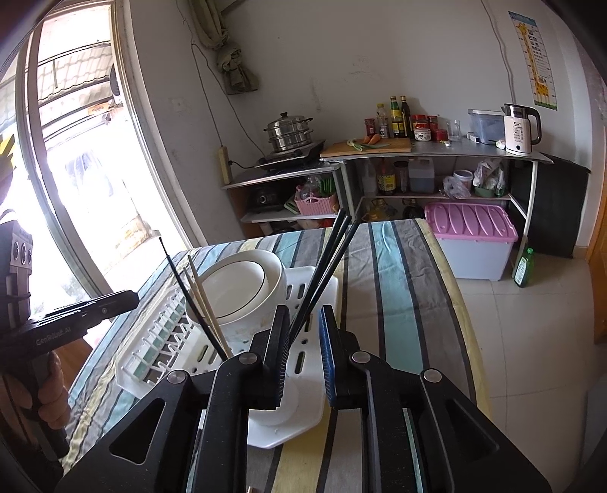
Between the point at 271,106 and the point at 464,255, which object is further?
the point at 271,106

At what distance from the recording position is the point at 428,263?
0.350m

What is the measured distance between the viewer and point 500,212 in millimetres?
970

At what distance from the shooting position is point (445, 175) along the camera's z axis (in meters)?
1.200

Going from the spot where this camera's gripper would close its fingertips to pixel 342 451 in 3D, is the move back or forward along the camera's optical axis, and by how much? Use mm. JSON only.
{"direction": "forward", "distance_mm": 39}

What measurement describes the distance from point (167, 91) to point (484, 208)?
1.918 m

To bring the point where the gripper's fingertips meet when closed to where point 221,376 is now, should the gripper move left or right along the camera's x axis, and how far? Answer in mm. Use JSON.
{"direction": "left", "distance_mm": 28}

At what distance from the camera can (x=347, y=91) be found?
3.805 ft

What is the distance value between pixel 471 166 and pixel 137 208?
4.027 meters

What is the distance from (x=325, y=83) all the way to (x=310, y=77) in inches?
4.21

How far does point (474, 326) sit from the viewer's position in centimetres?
85.3

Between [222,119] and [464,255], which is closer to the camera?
[464,255]

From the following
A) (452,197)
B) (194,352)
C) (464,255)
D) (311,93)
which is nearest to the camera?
(194,352)

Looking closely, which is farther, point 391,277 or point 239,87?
point 239,87

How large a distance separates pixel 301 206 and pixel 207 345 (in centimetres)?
102.6

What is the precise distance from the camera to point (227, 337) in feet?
0.890

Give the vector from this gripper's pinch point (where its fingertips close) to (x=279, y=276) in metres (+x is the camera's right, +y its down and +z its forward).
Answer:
(-0.030, -0.008, 0.173)

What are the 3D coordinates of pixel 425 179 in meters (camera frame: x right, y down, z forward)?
(0.716, -0.435, 1.169)

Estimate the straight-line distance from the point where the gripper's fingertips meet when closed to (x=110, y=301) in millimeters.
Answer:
166

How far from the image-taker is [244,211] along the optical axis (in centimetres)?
152.1

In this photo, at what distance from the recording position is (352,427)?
188 mm

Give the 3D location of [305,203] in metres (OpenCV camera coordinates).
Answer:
(0.021, -0.273, 1.239)

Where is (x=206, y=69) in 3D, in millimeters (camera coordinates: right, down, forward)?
(-611, -1185, 1048)

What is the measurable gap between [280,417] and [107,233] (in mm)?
3311

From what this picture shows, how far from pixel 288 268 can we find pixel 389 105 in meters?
1.263

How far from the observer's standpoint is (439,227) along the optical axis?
1044 millimetres

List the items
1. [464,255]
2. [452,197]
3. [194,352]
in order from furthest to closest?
[452,197] > [464,255] > [194,352]
